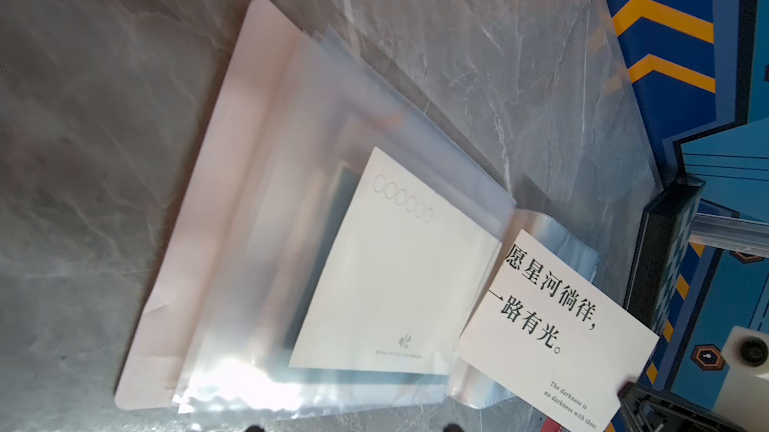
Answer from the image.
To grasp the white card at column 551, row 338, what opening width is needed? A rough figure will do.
about 92 millimetres

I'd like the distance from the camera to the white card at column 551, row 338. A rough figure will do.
about 255 millimetres

